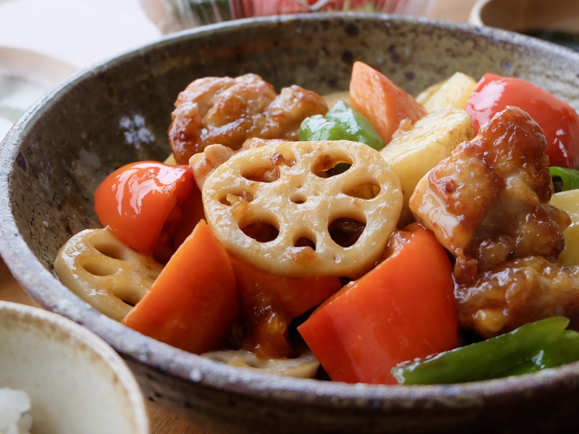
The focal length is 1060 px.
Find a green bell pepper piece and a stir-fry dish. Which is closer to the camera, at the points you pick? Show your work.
Green bell pepper piece: pixel (482, 355), depth ≈ 30.9 cm
Stir-fry dish: pixel (359, 230), depth ≈ 34.5 cm
Comparison: 30.9 < 34.5
Answer: green bell pepper piece
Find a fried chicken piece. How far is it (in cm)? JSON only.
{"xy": [494, 197], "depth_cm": 32.6}
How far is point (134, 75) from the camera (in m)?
0.424
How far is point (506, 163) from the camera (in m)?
0.331
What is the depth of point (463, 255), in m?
0.323
